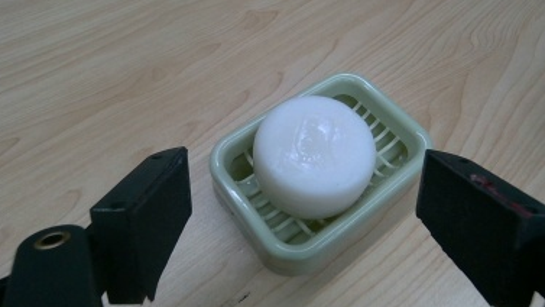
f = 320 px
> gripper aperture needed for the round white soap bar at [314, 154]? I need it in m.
0.062m
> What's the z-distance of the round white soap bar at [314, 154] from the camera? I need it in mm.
157mm
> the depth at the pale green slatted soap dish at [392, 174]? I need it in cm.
18.0cm
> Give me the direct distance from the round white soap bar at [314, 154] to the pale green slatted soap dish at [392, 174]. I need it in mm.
54mm
